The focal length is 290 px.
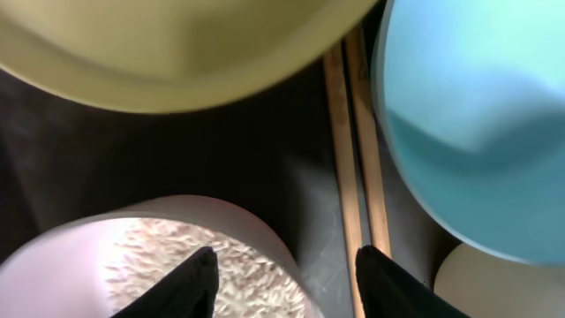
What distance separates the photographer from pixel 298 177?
0.13 meters

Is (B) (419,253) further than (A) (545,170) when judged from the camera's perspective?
Yes

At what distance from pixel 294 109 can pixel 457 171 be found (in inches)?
2.82

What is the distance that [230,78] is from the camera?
96 millimetres

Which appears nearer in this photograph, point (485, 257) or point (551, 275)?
point (551, 275)

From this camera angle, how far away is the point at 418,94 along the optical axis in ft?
0.38

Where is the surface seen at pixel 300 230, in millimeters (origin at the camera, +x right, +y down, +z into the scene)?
(7, 33, 133)

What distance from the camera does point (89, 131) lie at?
0.398 ft

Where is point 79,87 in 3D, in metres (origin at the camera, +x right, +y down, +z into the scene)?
(-0.069, -0.024, 0.096)

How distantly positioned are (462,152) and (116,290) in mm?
167

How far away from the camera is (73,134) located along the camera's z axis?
0.400 ft

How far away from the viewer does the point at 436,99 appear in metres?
0.12

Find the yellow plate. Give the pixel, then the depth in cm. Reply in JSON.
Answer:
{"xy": [177, 44], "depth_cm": 10.7}

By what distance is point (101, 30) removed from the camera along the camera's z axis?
0.11m

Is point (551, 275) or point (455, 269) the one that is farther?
point (455, 269)

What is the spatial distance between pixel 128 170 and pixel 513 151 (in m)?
0.16

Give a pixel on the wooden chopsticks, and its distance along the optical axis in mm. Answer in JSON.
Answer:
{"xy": [342, 143], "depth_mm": 123}

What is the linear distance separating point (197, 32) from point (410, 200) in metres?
0.11

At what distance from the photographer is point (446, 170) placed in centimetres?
11.6
